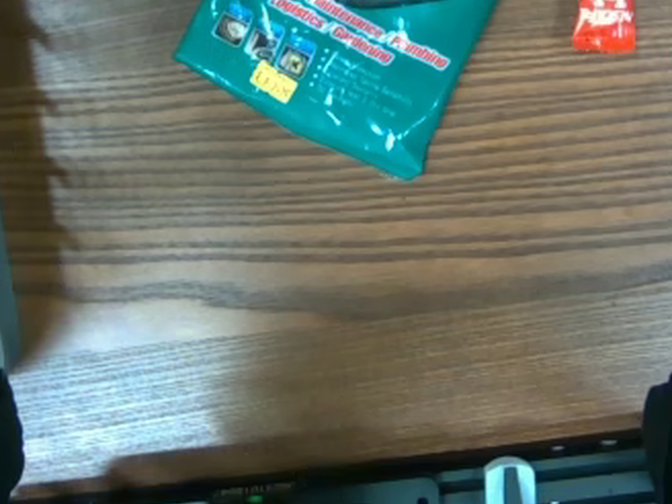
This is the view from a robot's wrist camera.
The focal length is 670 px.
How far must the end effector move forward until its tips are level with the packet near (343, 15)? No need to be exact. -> about 26 cm
